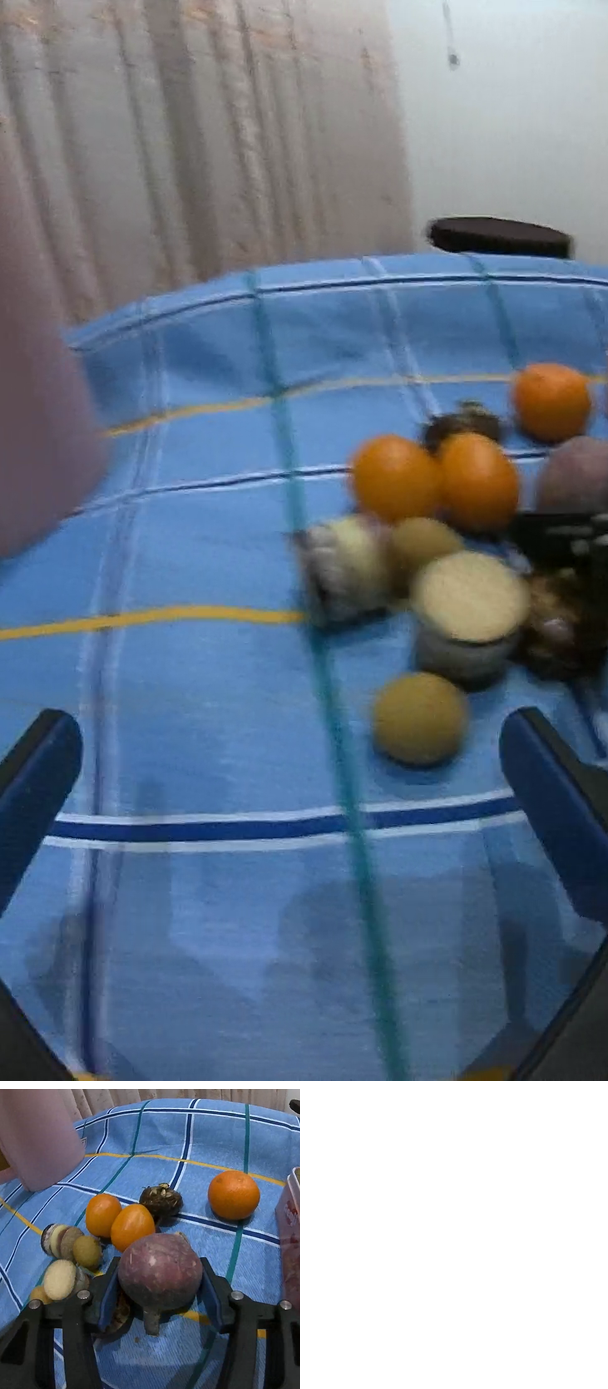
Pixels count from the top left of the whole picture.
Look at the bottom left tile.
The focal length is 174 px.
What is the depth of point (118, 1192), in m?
0.194
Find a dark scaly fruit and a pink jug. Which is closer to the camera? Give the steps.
Dark scaly fruit: at (161, 1200), depth ~ 14.0 cm
Pink jug: at (24, 1134), depth ~ 17.4 cm
Depths: 14.0 < 17.4
Answer: dark scaly fruit
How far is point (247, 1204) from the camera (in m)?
0.127
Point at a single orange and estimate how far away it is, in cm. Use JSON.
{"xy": [234, 1194], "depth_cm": 12.9}
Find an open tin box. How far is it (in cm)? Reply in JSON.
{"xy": [298, 1248], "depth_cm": 8.9}
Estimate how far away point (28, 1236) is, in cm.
17.0
